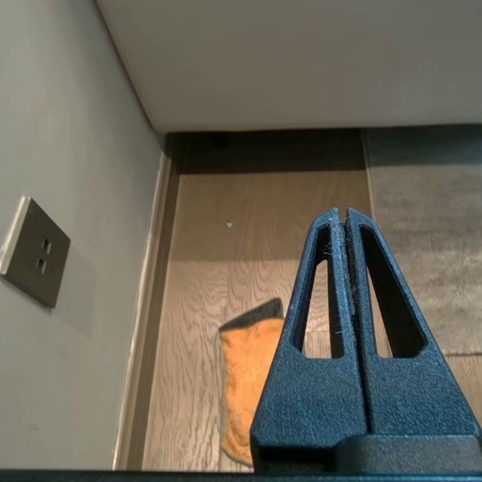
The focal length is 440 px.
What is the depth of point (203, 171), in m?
0.94
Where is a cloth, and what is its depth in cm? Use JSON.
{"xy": [248, 375], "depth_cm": 71.5}
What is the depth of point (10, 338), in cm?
39.7
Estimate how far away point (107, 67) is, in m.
0.62
